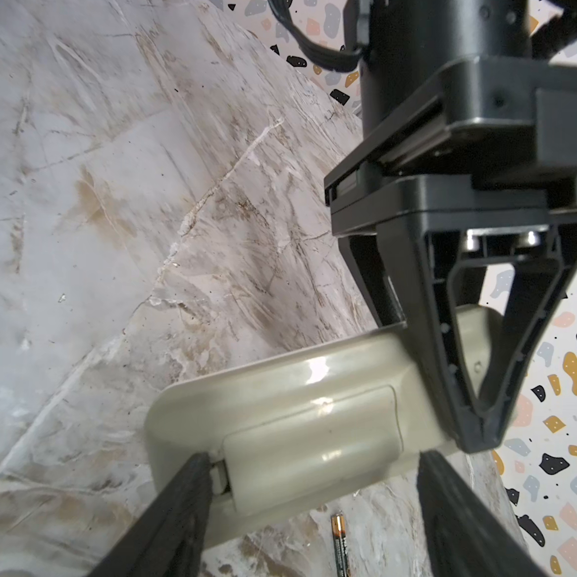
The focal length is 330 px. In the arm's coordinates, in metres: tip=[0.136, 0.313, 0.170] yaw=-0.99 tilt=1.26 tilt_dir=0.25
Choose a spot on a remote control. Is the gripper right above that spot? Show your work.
Remote control: pixel (301, 396)
Going straight down, the gripper lands at: (295, 473)
Error right in the picture ≈ -0.006 m
Error up in the picture ≈ 0.018 m
Picture right, in the arm's axes = (cos(yaw), sin(yaw)) = (cos(-0.99), sin(-0.99)) = (0.549, -0.836)
Picture up, in the arm's axes = (-sin(yaw), cos(yaw)) = (0.836, 0.549)
Move = error right * picture right + error up * picture up = -0.006 * (0.549, -0.836) + 0.018 * (0.836, 0.549) = (0.012, 0.015) m
Goal = tip + move = (0.136, 0.313) + (0.012, 0.015) = (0.148, 0.328) m
Length of the move = sqrt(0.012^2 + 0.015^2) = 0.019 m
Lined up (within 0.02 m)? 0.019 < 0.02, so yes
